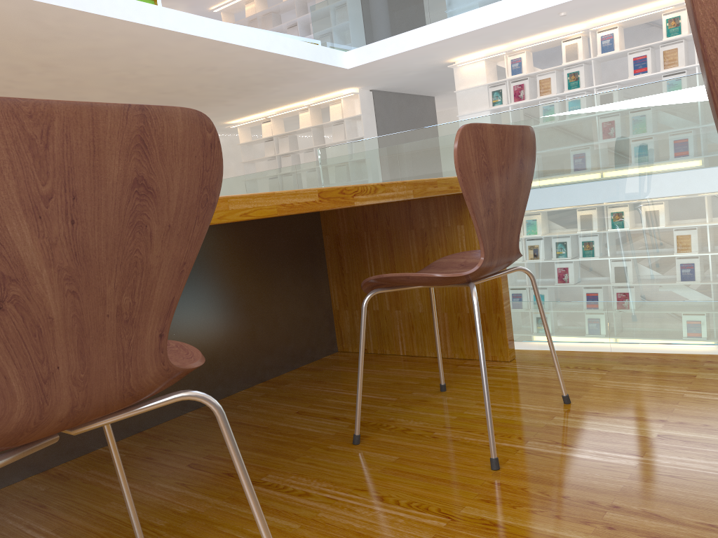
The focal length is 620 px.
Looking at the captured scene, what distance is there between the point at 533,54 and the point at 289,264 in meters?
9.00

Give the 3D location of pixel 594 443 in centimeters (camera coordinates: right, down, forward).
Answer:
(50, 37, 131)

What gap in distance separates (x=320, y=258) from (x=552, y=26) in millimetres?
6101

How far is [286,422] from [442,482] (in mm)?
597

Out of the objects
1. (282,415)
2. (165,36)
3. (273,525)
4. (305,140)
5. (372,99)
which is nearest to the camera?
(273,525)

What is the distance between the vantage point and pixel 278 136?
35.7ft

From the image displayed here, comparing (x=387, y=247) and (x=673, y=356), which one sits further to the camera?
(x=387, y=247)

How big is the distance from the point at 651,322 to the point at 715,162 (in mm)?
491

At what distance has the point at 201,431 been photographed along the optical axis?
5.61 ft

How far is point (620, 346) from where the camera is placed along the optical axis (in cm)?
665

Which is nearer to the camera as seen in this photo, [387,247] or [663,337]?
[663,337]

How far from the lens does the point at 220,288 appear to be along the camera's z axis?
6.59 ft

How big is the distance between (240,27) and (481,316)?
585cm

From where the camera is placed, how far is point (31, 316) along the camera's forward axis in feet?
1.90

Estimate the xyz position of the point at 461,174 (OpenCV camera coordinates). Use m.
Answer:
(0.20, -0.19, 1.22)

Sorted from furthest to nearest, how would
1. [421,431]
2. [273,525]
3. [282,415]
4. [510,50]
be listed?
[510,50] > [282,415] > [421,431] > [273,525]

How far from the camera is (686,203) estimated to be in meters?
1.77

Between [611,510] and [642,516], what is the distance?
48 mm

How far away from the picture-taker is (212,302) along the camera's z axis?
198cm

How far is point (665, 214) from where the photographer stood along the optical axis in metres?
1.80

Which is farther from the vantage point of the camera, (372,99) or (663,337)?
(372,99)

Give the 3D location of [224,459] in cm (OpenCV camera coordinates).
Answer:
(-32, 46, 148)

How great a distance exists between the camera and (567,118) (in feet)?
6.27
